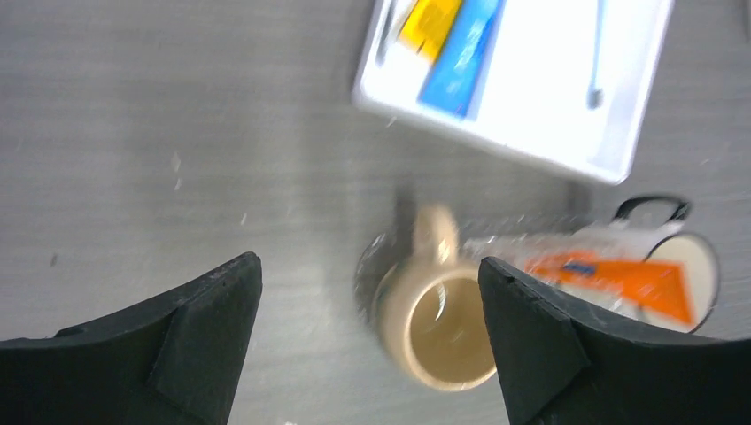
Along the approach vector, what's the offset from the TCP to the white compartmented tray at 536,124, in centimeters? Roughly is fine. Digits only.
23

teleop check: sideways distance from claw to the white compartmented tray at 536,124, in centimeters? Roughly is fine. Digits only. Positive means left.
-16

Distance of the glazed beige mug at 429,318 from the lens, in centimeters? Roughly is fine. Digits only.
35

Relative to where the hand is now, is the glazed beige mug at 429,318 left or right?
right

